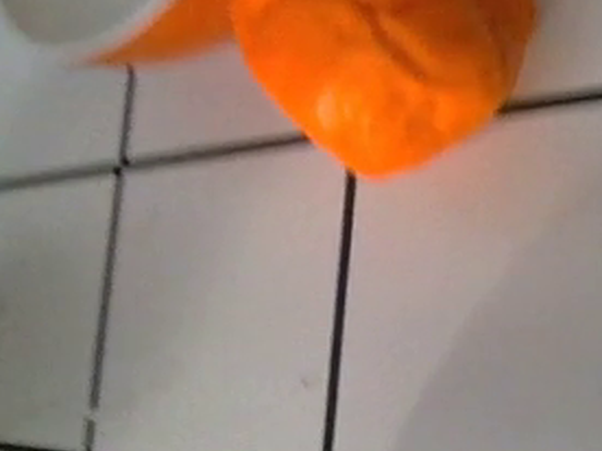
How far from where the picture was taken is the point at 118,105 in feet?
1.042

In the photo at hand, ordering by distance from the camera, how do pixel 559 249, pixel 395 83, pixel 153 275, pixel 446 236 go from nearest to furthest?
pixel 395 83 < pixel 559 249 < pixel 446 236 < pixel 153 275

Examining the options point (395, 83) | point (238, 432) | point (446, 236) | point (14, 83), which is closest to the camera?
point (395, 83)

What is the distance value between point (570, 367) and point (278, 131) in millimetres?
118

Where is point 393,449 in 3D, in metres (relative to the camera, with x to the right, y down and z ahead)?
(0.024, 0.057, 0.214)

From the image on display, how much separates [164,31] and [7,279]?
5.84 inches

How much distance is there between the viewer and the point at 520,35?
20.0 cm

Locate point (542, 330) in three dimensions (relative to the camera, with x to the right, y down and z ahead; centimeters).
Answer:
(5.6, 2.4, 19.6)

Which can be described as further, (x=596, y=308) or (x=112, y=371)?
(x=112, y=371)

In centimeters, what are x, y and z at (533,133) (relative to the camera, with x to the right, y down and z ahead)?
(5.7, -2.2, 21.0)

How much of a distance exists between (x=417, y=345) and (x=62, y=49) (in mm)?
123

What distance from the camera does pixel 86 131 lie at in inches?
12.86

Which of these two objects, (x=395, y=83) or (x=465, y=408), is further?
(x=465, y=408)

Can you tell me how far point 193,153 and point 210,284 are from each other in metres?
0.045

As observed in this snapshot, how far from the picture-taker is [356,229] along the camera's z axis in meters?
0.238

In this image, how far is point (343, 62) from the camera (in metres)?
0.178

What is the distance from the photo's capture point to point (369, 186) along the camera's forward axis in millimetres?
239

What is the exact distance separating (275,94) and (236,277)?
8.1 cm

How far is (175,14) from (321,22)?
0.060 metres

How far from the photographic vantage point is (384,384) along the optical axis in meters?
0.220

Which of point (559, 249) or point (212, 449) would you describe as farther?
point (212, 449)

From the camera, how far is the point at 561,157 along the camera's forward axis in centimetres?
20.4

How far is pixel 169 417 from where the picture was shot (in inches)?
10.53
